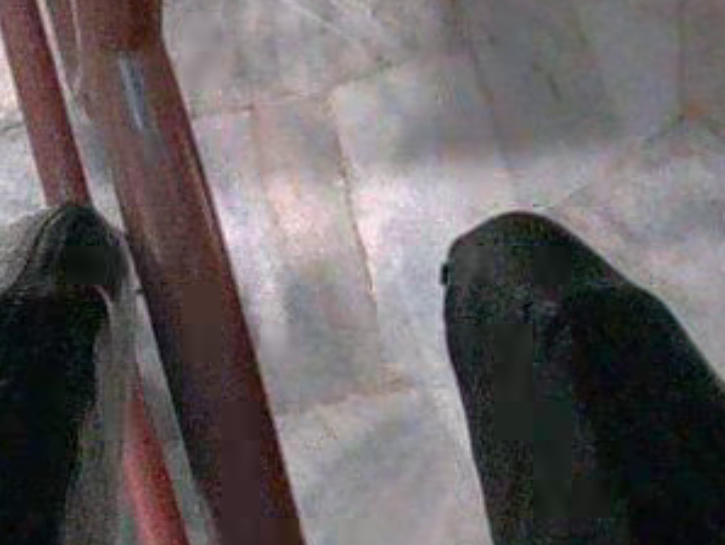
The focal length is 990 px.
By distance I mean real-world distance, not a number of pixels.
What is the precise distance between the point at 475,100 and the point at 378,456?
12.79 inches

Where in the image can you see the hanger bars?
(152, 152)

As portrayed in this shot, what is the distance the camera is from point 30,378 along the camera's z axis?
2.63 inches

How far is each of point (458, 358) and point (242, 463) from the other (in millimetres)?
24

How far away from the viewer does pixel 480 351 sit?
0.094m

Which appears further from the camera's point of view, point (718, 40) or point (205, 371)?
point (718, 40)

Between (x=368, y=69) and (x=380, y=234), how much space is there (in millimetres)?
153

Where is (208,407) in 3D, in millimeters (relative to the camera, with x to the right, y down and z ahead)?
(-16, 14, 98)

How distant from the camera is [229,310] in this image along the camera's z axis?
0.338 ft

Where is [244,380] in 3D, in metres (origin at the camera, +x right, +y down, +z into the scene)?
(-0.012, 0.011, 0.100)

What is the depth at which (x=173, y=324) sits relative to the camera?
10.1 cm

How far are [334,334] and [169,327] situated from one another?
27.33 inches

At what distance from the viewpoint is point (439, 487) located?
78.6cm

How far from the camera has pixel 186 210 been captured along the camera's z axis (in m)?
0.104

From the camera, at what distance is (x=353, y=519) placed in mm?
763

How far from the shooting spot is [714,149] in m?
0.944

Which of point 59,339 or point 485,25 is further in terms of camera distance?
point 485,25
